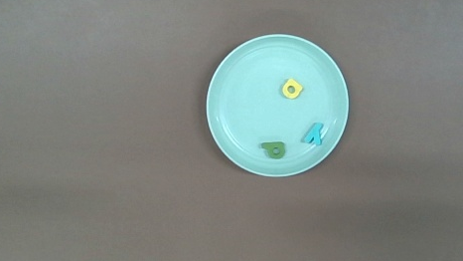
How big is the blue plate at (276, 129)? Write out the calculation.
Actual size ≈ 19.8 cm
Edge pixels: (207, 105), (348, 105)
Size in the image = 348 − 207 = 141 px
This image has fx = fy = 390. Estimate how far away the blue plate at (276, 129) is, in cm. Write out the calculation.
Depth = focal length × actual size / size in the image = 390 × 19.8 / 141 = 54.8 cm
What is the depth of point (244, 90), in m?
0.551
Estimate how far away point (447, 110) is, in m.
0.563
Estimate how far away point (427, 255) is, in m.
0.603
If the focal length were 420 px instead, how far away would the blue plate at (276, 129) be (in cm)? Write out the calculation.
Depth = focal length × actual size / size in the image = 420 × 19.8 / 141 = 59.0 cm
